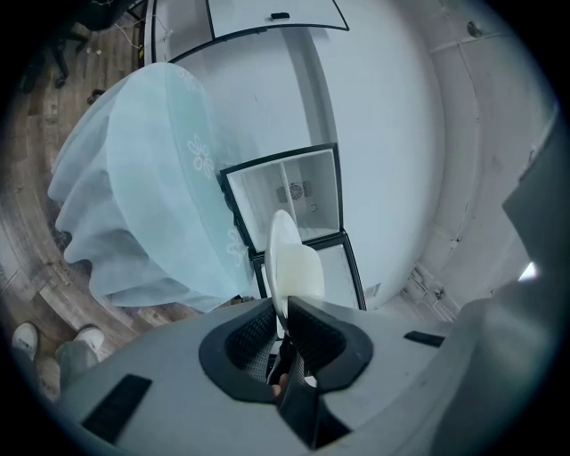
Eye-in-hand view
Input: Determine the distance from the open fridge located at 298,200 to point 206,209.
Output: ~49.6 cm
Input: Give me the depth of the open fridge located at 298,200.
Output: ~73.1 cm
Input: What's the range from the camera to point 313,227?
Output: ~67.2 cm
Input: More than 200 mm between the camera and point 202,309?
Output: Yes
